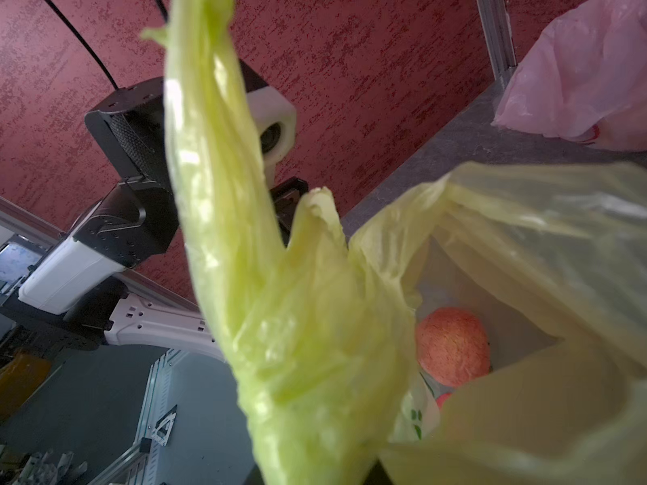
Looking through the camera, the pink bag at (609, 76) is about 345mm away.
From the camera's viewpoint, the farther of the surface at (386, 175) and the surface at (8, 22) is the surface at (386, 175).
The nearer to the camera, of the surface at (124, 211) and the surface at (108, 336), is the surface at (124, 211).
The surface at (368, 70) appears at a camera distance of 604mm.
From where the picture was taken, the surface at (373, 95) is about 637mm away.
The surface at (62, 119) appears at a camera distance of 483mm.
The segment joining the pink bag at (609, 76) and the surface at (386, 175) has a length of 452mm.
